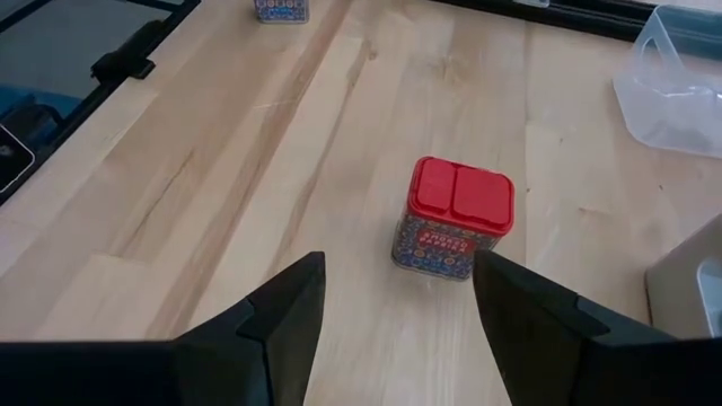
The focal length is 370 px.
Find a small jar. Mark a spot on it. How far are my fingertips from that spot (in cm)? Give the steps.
Where the fingertips would meet: pixel (397, 266), depth ≈ 10.9 cm
Small jar: pixel (457, 219), depth ≈ 22.1 cm
Forward = object depth - fingertip depth = 22.1 - 10.9 = 11.2 cm
Right of the fingertips ≈ 4.7 cm
Down from the fingertips ≈ -0.9 cm
Total distance = √(forward² + right² + down²) = √(11.2² + 4.7² + (-0.9)²) = 12.2 cm
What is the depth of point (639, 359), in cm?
5.0
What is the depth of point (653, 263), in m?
0.304
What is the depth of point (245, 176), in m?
0.322
